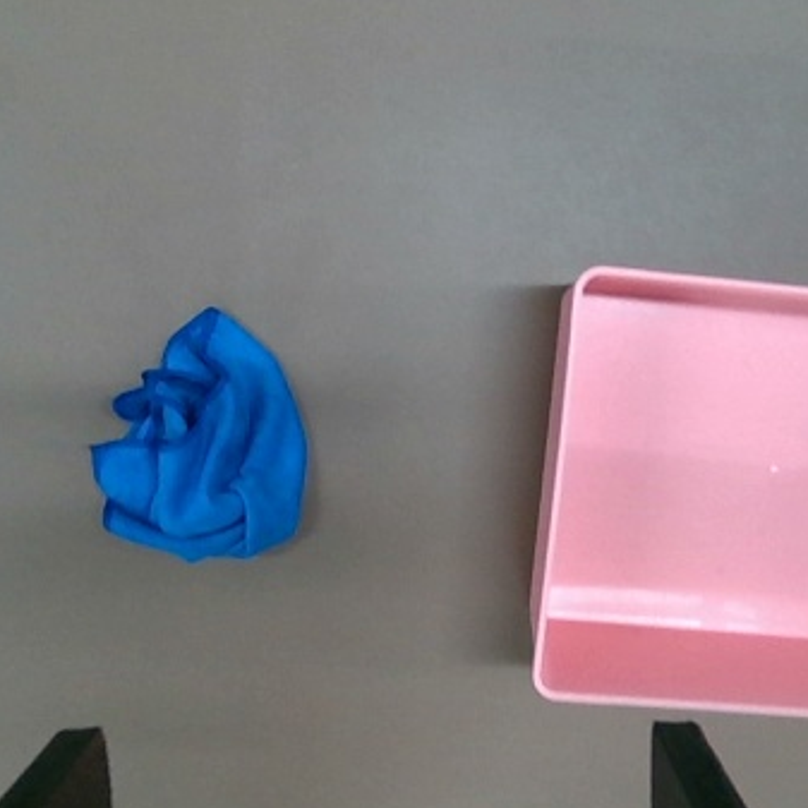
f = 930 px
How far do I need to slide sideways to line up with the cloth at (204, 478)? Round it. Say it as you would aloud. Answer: Left thirteen centimetres
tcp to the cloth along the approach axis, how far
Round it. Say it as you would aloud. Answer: Thirty-nine centimetres
